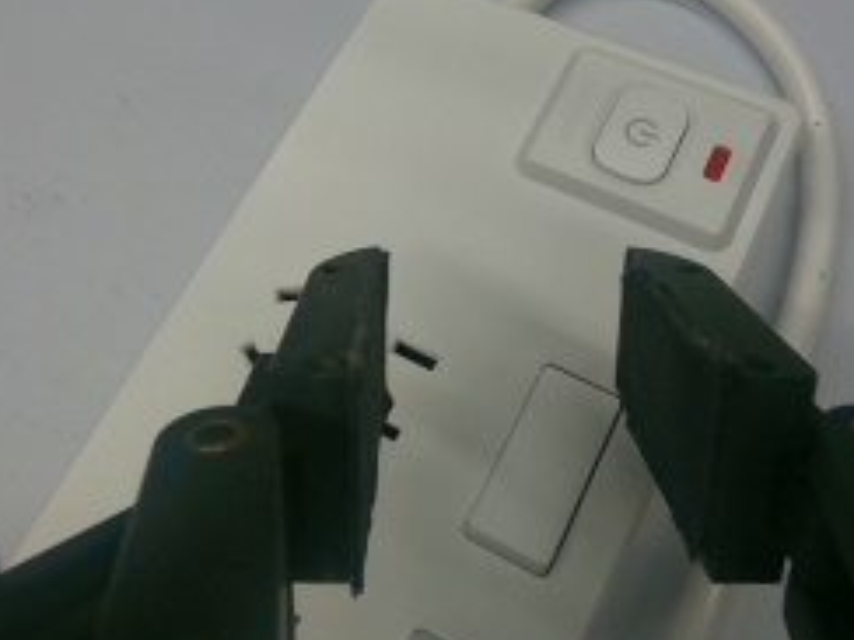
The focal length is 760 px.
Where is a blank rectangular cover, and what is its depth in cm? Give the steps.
Position in the image: (544, 466)
Opposite edges: (503, 554), (589, 382)
Span in the image = √((589 - 503)² + (554 - 382)²) = 192 px
Actual span ≈ 2.9 cm
Distance from the camera = focal length × actual span / span in the image = 760 × 2.9 / 192 = 11.5 cm
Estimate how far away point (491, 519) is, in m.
0.114
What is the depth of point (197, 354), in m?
0.130
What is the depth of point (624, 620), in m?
0.128
